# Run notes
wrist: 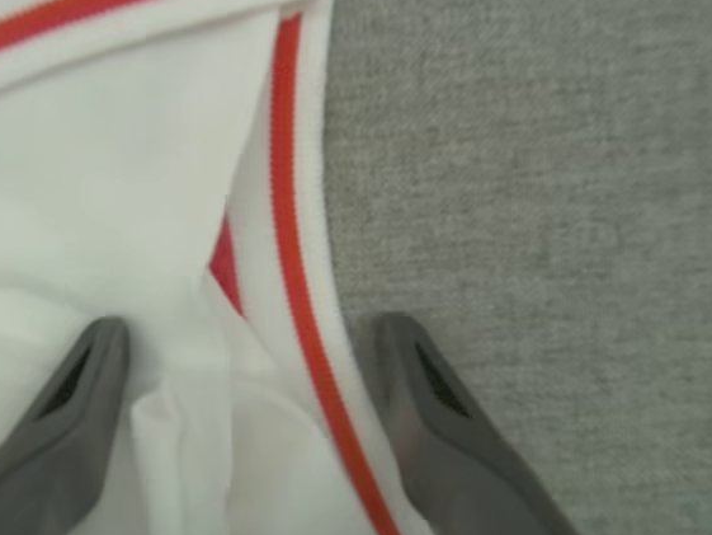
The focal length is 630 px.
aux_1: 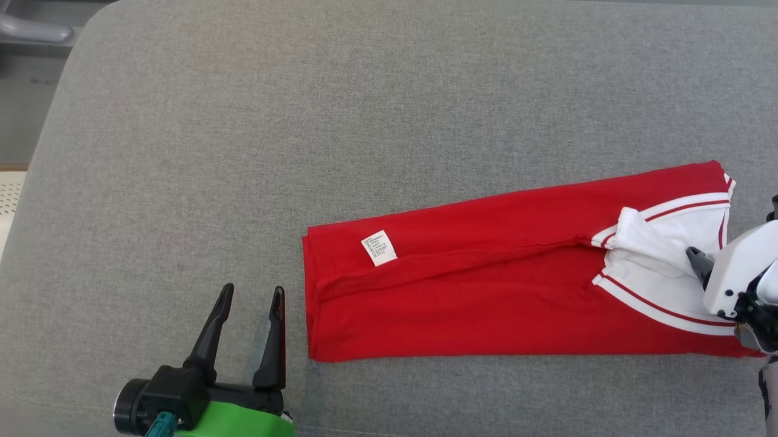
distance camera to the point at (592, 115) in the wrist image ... 10.1 centimetres
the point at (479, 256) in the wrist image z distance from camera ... 9.8 centimetres
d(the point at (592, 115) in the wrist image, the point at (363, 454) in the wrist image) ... 6.1 centimetres
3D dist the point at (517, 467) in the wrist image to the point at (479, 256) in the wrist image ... 3.2 centimetres
